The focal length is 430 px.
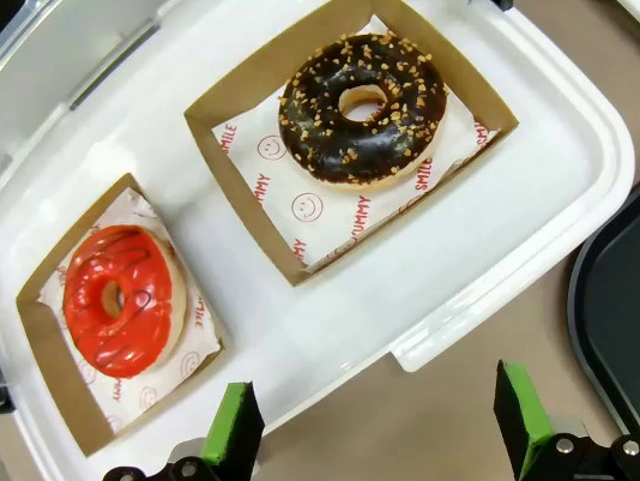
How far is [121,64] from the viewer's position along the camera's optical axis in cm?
29.7

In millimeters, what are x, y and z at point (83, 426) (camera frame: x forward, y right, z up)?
(249, -164, -126)

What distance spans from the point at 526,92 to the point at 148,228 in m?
0.241

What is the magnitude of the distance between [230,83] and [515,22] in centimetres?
17.4

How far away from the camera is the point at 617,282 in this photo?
203 millimetres

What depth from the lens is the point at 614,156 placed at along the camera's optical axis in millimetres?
194

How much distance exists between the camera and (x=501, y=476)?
20.4 cm

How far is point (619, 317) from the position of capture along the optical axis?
0.655 ft

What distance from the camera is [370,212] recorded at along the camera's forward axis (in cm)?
23.8

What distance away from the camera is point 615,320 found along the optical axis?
0.656ft

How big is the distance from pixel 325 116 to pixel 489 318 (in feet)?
0.454

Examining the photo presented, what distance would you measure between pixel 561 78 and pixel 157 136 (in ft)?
0.872

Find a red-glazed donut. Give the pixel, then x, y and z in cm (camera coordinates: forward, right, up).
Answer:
[119, 298], at (25.2, -12.7, -3.5)

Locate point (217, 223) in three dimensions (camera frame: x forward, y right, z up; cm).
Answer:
(26.5, -6.4, 1.1)

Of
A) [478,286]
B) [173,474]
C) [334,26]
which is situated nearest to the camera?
[173,474]

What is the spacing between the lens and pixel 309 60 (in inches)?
9.20

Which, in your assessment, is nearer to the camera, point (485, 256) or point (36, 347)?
point (485, 256)
